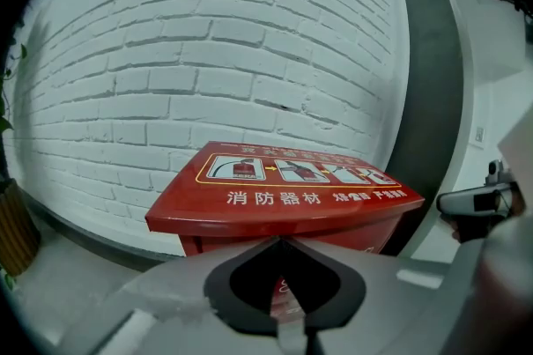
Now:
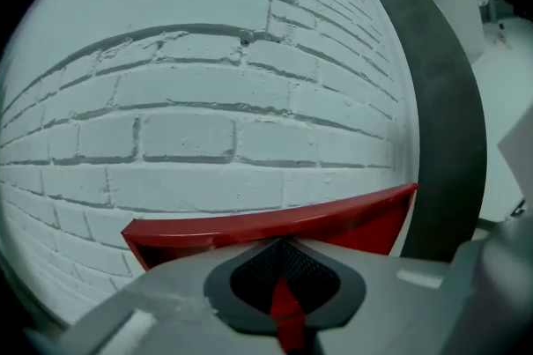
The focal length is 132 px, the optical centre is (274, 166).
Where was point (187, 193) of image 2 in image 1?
[233, 58]
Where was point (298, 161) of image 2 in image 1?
[298, 58]
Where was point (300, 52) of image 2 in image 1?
[309, 4]
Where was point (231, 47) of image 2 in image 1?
out of view
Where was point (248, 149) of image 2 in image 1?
[271, 44]
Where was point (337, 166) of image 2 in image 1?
[325, 70]
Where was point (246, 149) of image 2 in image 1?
[270, 44]
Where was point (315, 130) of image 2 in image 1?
[312, 45]
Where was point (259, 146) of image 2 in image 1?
[277, 44]
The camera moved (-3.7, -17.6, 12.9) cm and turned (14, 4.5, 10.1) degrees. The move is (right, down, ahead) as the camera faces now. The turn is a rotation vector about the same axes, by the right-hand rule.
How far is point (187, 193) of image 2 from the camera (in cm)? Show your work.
Match in image 1: (233, 58)
Lens distortion: too large to triangulate
Depth by eye ≈ 13.5 cm
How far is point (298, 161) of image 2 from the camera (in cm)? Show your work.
Match in image 1: (298, 58)
Lens distortion: too large to triangulate
Depth by eye ≈ 17.5 cm
